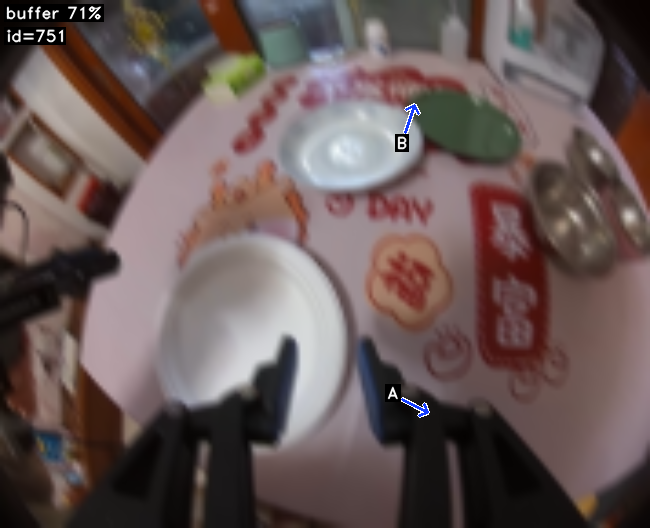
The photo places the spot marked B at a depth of 11in.
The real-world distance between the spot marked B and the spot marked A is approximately 15in.
